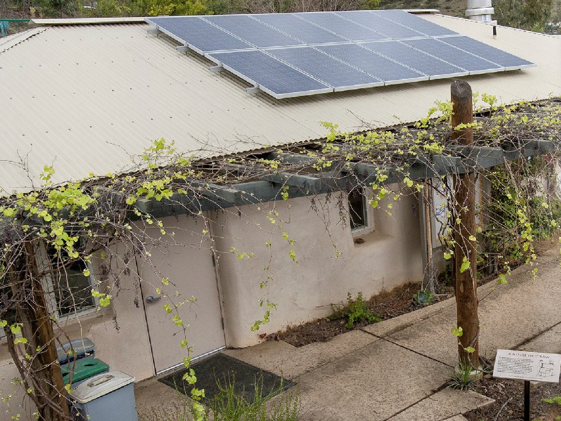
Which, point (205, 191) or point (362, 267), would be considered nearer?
point (205, 191)

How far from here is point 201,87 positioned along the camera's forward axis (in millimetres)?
7748

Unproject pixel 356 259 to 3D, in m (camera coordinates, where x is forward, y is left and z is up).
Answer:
(9.01, -1.19, -0.76)

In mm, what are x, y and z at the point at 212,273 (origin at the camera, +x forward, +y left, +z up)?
(7771, 912, -849)

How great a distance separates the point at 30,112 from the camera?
6450mm

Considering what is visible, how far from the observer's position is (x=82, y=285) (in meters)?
6.84

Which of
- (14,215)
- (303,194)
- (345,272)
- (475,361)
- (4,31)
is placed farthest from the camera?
(4,31)

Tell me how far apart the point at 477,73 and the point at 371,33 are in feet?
6.89

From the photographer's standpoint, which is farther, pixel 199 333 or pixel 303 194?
pixel 199 333

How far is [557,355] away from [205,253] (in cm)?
428

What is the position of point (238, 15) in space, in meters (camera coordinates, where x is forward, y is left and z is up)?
(10.39, 0.75, 3.50)

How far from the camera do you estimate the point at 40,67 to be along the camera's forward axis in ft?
24.3

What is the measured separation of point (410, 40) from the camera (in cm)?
1055

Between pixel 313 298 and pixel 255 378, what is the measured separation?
6.40 feet

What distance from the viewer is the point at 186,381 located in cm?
710

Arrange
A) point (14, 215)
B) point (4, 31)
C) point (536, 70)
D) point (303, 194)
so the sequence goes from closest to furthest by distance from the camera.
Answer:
point (14, 215) → point (303, 194) → point (536, 70) → point (4, 31)

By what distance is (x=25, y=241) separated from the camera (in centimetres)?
426

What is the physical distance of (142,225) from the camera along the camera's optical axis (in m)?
6.76

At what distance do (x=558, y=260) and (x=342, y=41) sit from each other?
5.47m

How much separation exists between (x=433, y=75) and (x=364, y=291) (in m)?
3.56

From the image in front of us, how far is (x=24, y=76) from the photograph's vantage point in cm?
712

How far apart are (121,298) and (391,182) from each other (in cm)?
347

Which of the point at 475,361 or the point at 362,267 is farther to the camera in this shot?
the point at 362,267
